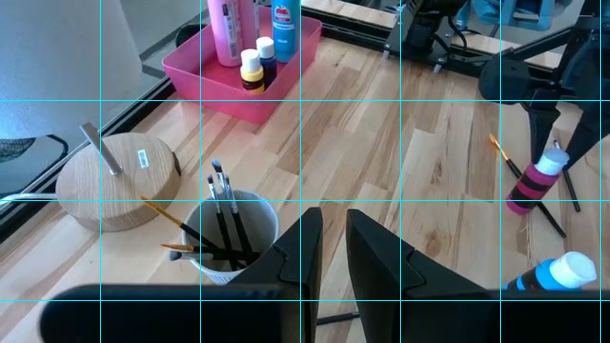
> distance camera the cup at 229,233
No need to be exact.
Looks like 300 millimeters.
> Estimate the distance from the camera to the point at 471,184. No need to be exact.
Around 447 millimeters.
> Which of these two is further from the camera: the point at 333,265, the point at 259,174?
The point at 259,174 is further away.
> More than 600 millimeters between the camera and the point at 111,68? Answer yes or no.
No
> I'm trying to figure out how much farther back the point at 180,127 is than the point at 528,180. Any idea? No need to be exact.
by 110 millimeters
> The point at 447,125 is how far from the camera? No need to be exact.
Close to 524 millimeters.
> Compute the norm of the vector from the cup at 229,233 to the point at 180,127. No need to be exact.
Somewhere around 264 millimeters.
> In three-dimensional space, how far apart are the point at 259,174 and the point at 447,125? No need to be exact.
It's about 329 millimeters.
